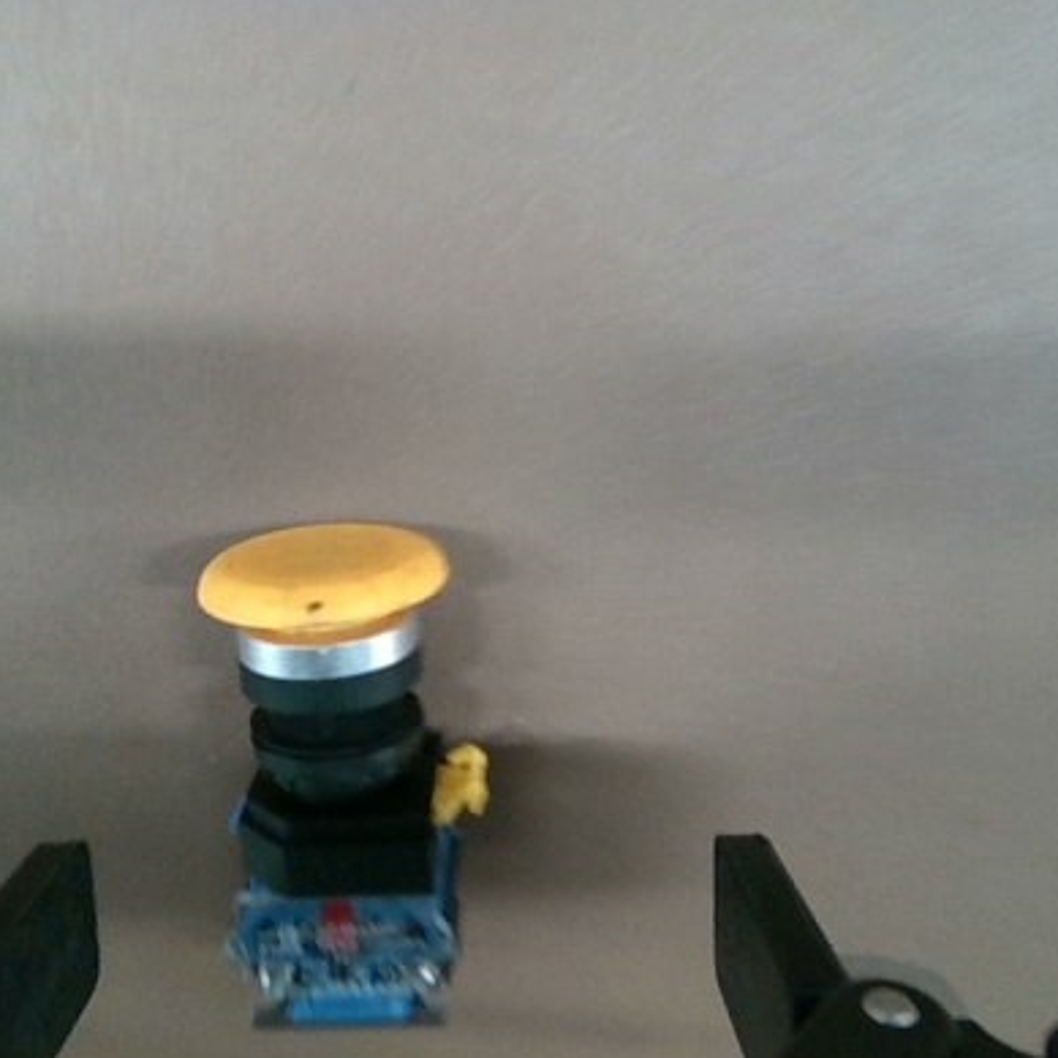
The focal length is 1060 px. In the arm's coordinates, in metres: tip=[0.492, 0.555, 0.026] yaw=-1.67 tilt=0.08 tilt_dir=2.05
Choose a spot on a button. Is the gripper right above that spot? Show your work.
Button: pixel (327, 765)
Spot straight below the gripper: (405, 850)
Error right in the image ≈ -0.011 m
Error up in the image ≈ 0.014 m
Image right, in the arm's axes = (cos(yaw), sin(yaw)) = (cos(-1.67), sin(-1.67)) = (-0.099, -0.995)
Image up, in the arm's axes = (-sin(yaw), cos(yaw)) = (0.995, -0.099)
Move = error right * image right + error up * image up = -0.011 * (-0.099, -0.995) + 0.014 * (0.995, -0.099) = (0.015, 0.010) m
Goal = tip + move = (0.492, 0.555) + (0.015, 0.010) = (0.507, 0.565) m
Length of the move = sqrt(0.015^2 + 0.010^2) = 0.018 m
Lined up (within 0.02 m)? 0.018 < 0.02, so yes
